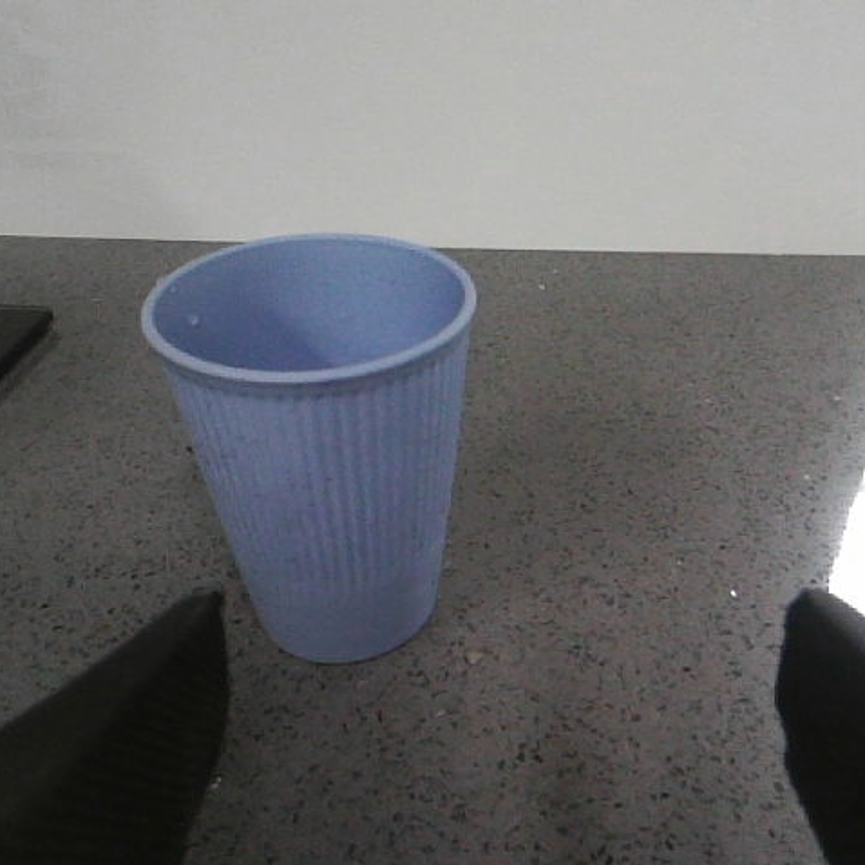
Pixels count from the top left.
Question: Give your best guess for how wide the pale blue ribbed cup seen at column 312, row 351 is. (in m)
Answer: 0.071 m.

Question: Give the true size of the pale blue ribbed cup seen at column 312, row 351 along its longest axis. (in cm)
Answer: 12.0 cm.

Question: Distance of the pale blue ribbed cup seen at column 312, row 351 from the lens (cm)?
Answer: 27.4 cm.

